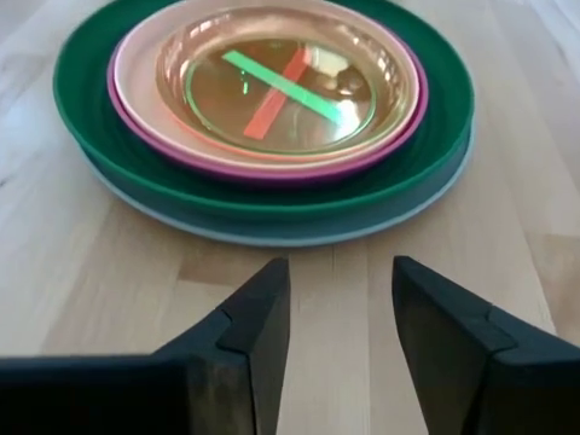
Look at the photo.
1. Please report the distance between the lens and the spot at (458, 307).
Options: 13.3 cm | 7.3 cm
7.3 cm
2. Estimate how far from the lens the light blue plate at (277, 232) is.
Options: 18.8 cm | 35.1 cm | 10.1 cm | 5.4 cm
18.8 cm
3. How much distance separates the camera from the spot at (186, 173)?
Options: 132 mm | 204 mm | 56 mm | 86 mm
204 mm
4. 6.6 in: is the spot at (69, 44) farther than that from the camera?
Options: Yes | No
Yes
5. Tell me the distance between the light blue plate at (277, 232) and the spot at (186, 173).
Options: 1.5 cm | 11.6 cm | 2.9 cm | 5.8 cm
5.8 cm
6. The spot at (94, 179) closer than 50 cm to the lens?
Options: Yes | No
Yes
